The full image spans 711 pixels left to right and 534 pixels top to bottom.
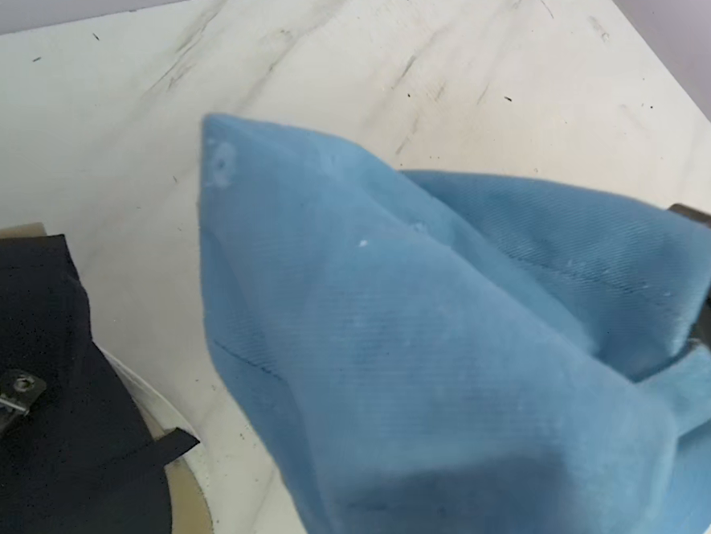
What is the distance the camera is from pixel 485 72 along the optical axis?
0.534m

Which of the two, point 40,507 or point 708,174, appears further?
point 708,174

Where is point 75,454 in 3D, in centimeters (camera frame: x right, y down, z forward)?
(-12.3, 8.3, 28.5)

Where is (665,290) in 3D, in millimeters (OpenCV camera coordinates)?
(85, 5, 133)

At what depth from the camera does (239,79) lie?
481 millimetres

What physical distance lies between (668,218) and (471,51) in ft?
1.473

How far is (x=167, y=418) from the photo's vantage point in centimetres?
32.3

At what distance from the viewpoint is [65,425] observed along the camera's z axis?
286 millimetres

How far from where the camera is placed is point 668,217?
0.136 metres

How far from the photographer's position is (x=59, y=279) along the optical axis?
0.298 metres

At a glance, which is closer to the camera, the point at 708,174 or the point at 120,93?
the point at 120,93

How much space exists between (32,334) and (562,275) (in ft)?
0.789

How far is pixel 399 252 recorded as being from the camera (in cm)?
11.0

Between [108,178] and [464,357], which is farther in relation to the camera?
[108,178]

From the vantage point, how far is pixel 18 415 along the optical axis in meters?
0.282

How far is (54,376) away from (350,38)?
36.2 cm

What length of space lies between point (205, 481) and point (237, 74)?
29.6 centimetres

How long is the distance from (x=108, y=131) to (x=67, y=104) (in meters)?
0.031

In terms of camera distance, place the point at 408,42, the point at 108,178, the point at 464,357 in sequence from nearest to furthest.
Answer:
the point at 464,357
the point at 108,178
the point at 408,42

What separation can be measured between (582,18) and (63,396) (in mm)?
594

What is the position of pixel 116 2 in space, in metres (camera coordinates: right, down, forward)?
(-0.175, -0.191, 0.510)

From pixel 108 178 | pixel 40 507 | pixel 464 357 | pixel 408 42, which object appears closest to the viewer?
pixel 464 357

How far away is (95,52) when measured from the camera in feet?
1.548
